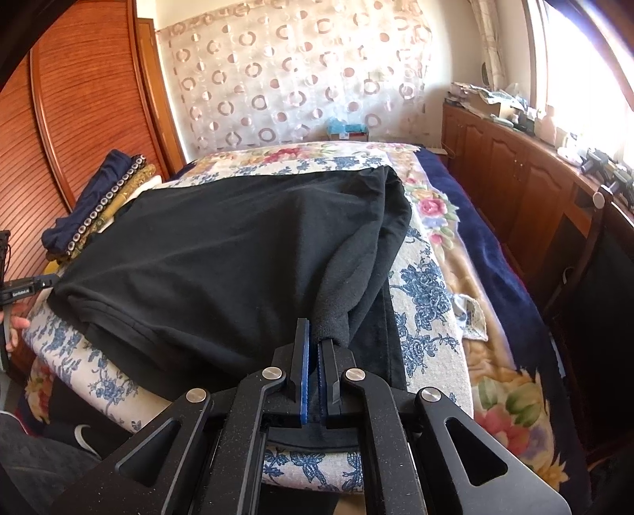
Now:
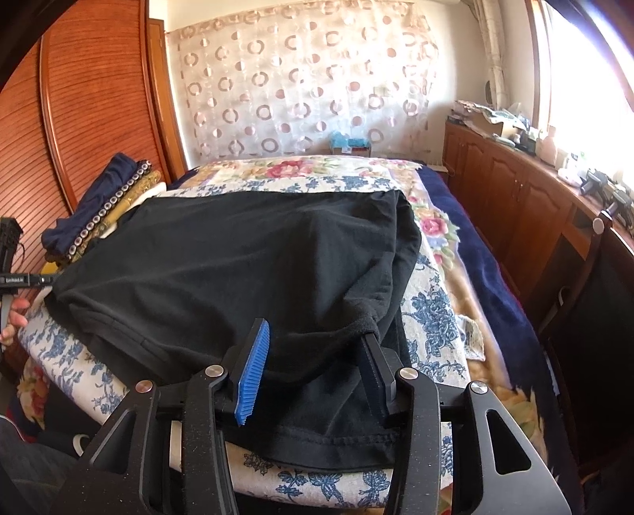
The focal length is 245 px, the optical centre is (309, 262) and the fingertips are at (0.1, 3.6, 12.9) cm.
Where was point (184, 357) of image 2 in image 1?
[168, 335]
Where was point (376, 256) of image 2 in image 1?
[361, 228]
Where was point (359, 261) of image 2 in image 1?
[344, 233]
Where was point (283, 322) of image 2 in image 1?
[265, 293]
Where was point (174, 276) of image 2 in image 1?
[166, 261]
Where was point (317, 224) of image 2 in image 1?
[303, 200]
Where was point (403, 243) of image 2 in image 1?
[392, 217]
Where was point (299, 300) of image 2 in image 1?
[283, 273]
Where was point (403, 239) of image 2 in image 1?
[393, 213]
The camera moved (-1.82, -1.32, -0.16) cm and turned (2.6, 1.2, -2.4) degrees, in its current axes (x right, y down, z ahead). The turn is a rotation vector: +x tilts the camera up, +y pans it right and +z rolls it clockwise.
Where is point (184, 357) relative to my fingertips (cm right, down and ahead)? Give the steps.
Match in image 1: (168, 335)
Lens distortion: too large to triangulate
Depth ≈ 15.9 cm
Right of the camera ≈ -9.5 cm
Down from the camera ≈ 7.2 cm
From the fingertips = (right, down, depth) - fingertips = (-9.5, 7.2, 15.9) - (0.1, 3.6, 12.9) = (-9.6, 3.6, 3.0) cm
Is that point where the fingertips would close? no
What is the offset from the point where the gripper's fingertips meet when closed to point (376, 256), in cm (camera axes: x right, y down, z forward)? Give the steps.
Match in image 1: (361, 228)
Lens distortion: small
Corrected for the turn = (361, 228) rotated by (-2.6, -1.2, 2.4) degrees = (357, 241)
Disparity in x = 357 - 376 = -19 px
Pixels from centre = 357 - 309 = 48 px
Depth = (focal length * move right - pixels from centre * move ahead) / disparity = (245 * (-1.82) - 48 * (-0.16)) / (-19) = (-445.9 - (-7.68)) / (-19) = -438.22 / (-19) = 23.1 cm
Right of the camera = (x - centre x) * depth / focal length = (376 - 309) * 23.1 / 245 = 6.3 cm
Down from the camera = (y - centre y) * depth / focal length = (256 - 262) * 23.1 / 245 = -0.6 cm
From the fingertips = (right, down, depth) - fingertips = (6.3, -0.6, 23.1) - (0.1, 3.6, 12.9) = (6.2, -4.2, 10.2) cm
Is that point where the fingertips would close? no
